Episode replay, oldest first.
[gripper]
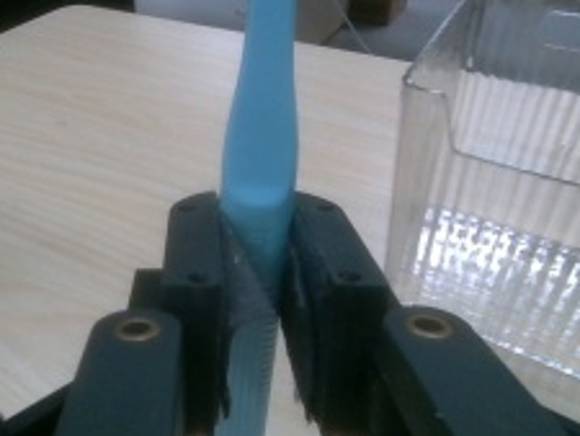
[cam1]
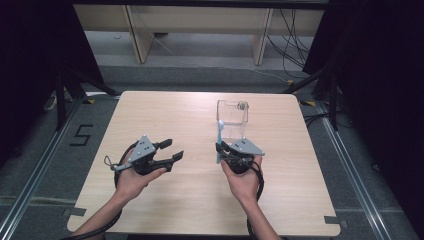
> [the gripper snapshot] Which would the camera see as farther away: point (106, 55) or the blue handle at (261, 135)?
Point (106, 55)
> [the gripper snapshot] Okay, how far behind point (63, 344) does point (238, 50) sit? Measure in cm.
23.9 cm
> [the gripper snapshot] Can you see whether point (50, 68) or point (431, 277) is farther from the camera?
Point (50, 68)
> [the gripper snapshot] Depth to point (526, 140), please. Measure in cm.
27.7 cm
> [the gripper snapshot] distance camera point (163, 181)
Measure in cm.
32.6 cm
